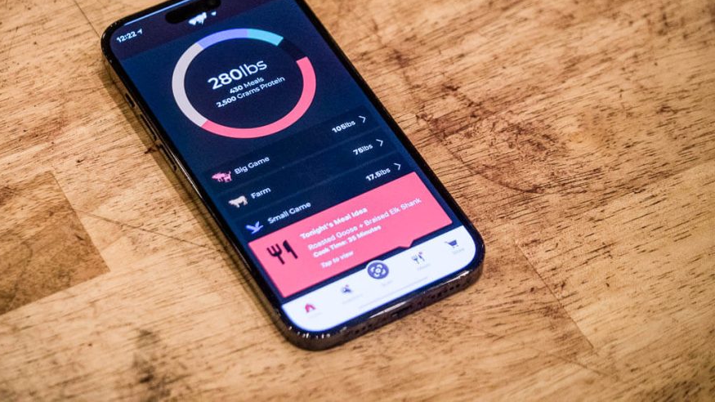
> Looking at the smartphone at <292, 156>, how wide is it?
71 mm
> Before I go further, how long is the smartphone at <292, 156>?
139 mm
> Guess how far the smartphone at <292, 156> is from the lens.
520 mm
